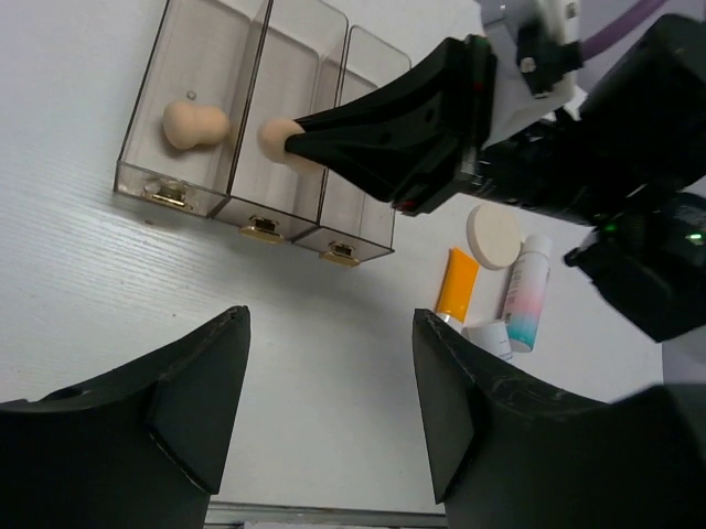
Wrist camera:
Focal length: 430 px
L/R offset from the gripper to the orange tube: Right 0.14m.
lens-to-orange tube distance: 0.52m.
